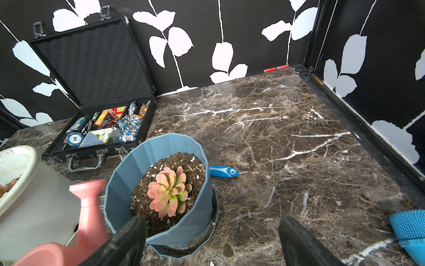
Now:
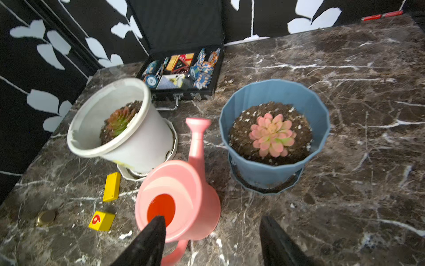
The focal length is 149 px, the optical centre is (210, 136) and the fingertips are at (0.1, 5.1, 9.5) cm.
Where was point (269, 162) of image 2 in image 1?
[167, 224]
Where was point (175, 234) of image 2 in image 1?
out of view
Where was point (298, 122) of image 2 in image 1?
[196, 172]
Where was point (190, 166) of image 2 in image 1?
[57, 249]
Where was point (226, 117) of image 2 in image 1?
[122, 177]
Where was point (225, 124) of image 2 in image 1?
[123, 185]
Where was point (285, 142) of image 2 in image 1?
[182, 196]
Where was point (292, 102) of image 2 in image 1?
[193, 152]
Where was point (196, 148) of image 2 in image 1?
[86, 218]
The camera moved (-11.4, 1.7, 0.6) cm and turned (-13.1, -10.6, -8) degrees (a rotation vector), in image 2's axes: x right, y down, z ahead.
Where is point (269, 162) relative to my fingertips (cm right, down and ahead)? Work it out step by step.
In image 1: (167, 224)
Lens distortion: small
With the camera's turn undone = (167, 224) rotated by (13.1, 10.6, 8) degrees = (190, 177)
Shift in x = 190 - 269 = -79 px
Pixels from centre = 190 - 210 = -20 px
Depth = (focal length · move right - pixels from centre · move ahead) / shift = (149 · (-11.4) - (-20) · 0.6) / (-79) = (-1698.6 - (-12)) / (-79) = -1686.6 / (-79) = 21.3 cm
Right of the camera ≈ 8.6 cm
Down from the camera ≈ 3.5 cm
From the fingertips = (right, down, depth) - fingertips = (8.6, 3.5, 21.3) - (0.1, 5.1, 9.5) = (8.5, -1.6, 11.8) cm
Between the fingers? no
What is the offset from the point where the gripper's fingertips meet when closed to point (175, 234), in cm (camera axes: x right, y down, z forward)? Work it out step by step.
In image 1: out of view, so can't triangulate
Estimated depth ≈ 16.9 cm
Right of the camera ≈ -3.9 cm
Down from the camera ≈ 10.3 cm
From the fingertips = (right, down, depth) - fingertips = (-3.9, 10.3, 16.9) - (0.1, 5.1, 9.5) = (-4.0, 5.2, 7.4) cm
Between the fingers? no
